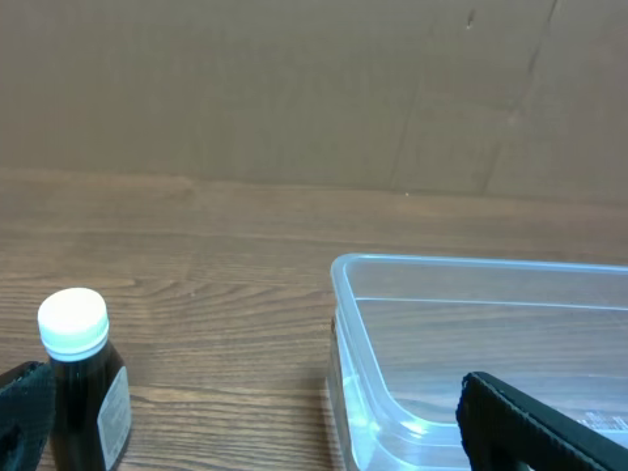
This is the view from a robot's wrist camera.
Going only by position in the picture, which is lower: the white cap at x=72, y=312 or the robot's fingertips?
The robot's fingertips are lower in the picture.

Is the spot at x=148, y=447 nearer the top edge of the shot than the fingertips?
No.

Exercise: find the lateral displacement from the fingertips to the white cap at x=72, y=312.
Close to 82 millimeters left.

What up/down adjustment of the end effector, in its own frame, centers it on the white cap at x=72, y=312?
For the arm to point straight at the white cap at x=72, y=312, its up/down shift in the gripper's own frame is 43 millimeters down.

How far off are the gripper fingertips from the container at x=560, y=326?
About 309 millimeters straight-line.

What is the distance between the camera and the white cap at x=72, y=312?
Maybe 193 millimeters.

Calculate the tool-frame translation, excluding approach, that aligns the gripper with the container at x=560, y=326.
The gripper should go 223 millimeters right and 121 millimeters down.

